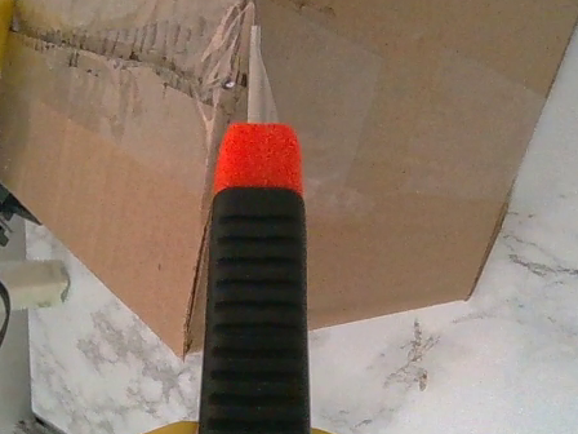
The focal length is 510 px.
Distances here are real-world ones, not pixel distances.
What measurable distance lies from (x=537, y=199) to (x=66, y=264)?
50.3 cm

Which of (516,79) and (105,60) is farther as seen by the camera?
(516,79)

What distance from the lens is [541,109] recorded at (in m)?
0.222

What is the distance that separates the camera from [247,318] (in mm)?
67

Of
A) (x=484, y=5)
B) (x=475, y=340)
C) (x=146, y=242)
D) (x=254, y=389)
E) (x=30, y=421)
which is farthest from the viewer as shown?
(x=30, y=421)

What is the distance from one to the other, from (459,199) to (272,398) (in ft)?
0.490

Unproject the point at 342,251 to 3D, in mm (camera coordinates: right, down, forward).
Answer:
(16, 10, 155)

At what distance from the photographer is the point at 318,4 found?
113 millimetres

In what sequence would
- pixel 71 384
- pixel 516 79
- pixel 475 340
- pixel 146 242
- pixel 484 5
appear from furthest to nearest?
1. pixel 71 384
2. pixel 475 340
3. pixel 516 79
4. pixel 484 5
5. pixel 146 242

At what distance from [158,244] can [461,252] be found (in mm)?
138

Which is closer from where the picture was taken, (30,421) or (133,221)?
(133,221)

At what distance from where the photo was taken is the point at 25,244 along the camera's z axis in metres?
0.691

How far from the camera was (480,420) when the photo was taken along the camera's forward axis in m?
0.238

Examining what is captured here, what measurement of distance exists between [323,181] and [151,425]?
0.382 metres

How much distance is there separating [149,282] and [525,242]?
170 mm

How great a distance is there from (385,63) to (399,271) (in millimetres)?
78

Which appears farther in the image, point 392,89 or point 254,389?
point 392,89

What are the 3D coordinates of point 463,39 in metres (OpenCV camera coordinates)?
(0.051, -0.052, 0.158)

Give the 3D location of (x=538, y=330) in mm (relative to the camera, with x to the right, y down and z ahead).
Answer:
(107, 49, 223)

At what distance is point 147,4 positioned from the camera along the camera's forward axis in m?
0.129

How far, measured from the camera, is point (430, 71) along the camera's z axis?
15.1cm

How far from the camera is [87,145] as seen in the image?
0.155 metres

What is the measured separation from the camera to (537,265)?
225mm
